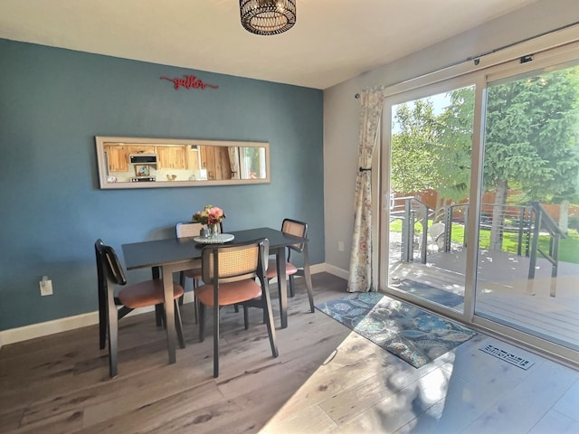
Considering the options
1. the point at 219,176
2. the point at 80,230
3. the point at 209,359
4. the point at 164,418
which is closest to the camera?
the point at 164,418

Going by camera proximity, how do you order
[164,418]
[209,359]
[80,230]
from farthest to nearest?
[80,230] → [209,359] → [164,418]

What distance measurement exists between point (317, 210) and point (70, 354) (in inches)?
116

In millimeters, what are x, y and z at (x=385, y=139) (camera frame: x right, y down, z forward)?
(1015, -815, 3178)

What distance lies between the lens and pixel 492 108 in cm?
237

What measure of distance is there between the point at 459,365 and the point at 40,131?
366 centimetres

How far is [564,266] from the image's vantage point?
7.07 ft

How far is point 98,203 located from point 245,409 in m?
2.16

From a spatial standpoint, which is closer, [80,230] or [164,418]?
[164,418]

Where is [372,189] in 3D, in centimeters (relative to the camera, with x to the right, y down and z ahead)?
(91, -30, 330)

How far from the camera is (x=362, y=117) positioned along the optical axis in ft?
10.6

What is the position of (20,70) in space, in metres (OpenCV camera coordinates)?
(-2.13, -1.16, 2.38)

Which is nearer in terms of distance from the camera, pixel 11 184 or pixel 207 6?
pixel 207 6

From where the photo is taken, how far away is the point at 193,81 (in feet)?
10.0

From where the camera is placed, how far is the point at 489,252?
2529 mm

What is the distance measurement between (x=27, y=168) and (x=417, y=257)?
148 inches

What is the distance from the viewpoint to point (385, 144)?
10.5 ft

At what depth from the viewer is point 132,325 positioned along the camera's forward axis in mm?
2771

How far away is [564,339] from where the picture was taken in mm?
2143

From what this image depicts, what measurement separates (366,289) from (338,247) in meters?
0.73

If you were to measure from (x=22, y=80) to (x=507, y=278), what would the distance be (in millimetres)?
4252

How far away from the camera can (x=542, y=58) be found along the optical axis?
2.02 m

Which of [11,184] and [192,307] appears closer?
[11,184]
